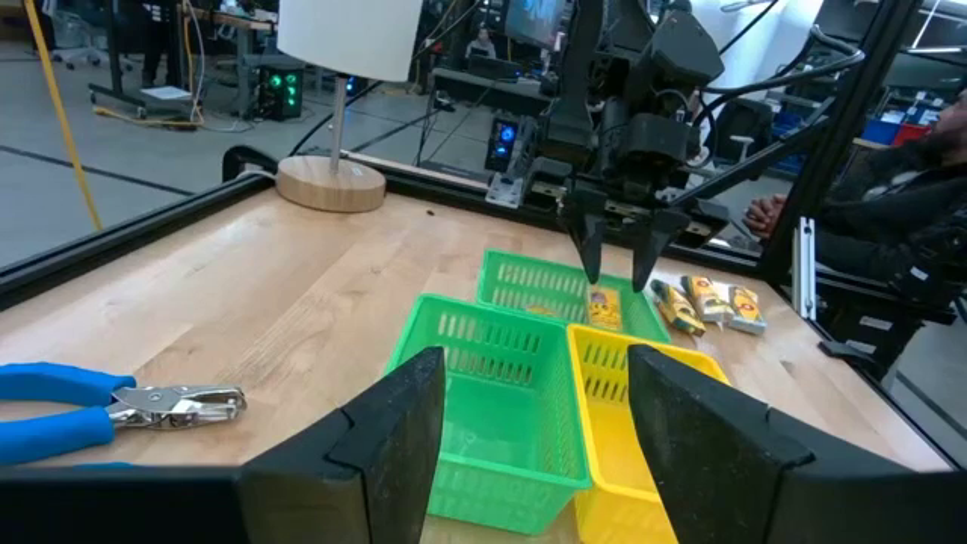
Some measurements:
1. how far is the pliers off the gripper centerline, left or right? Don't use digits.
Left by eighteen centimetres.
2. How far forward of the tool tip is the pliers, along the tool axis? Don't use digits.
Thirteen centimetres.
3. how much distance between gripper fingers and the small green tray at pixel (525, 281)
Don't use digits.
Thirty-seven centimetres.
